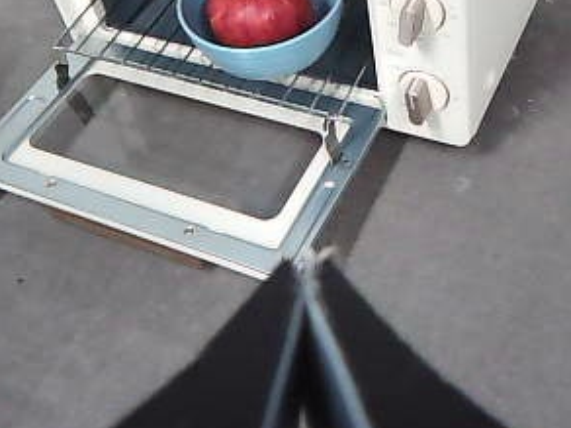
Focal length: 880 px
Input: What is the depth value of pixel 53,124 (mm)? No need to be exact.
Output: 751
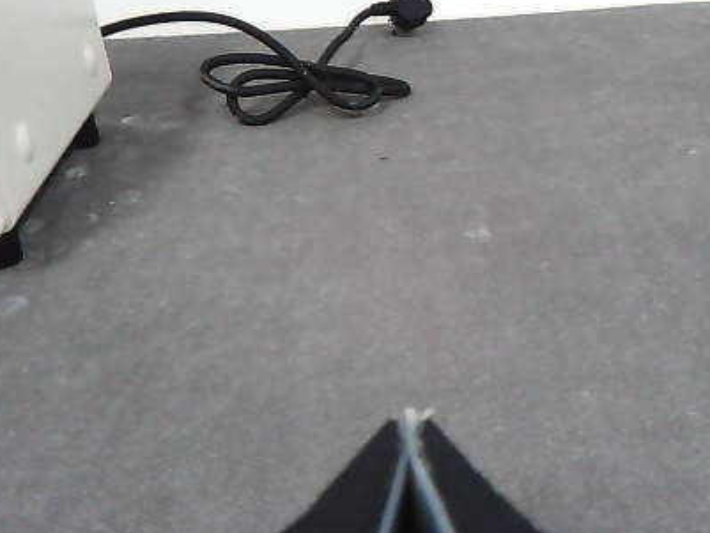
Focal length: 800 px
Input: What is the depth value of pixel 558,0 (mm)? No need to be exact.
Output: 724
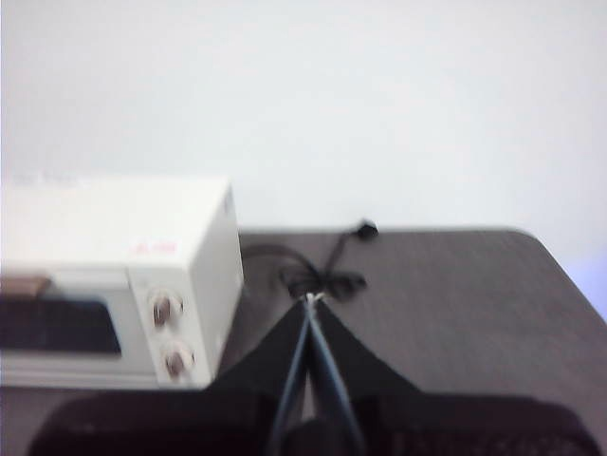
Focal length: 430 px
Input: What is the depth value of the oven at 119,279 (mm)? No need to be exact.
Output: 433
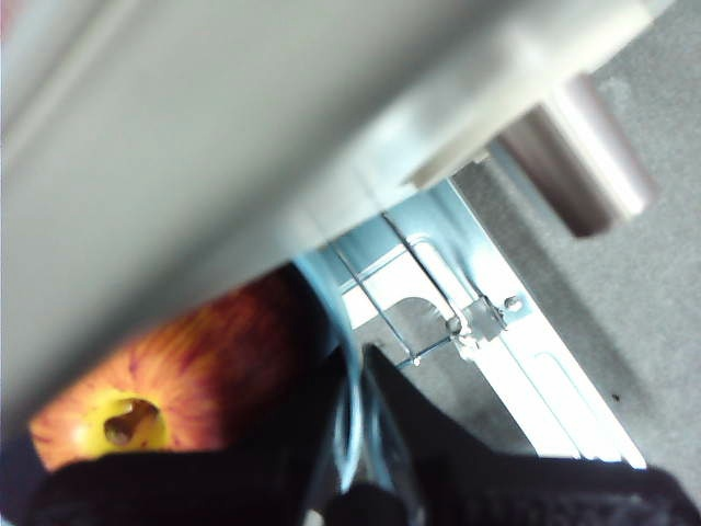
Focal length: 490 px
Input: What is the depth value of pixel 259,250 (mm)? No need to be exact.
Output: 104
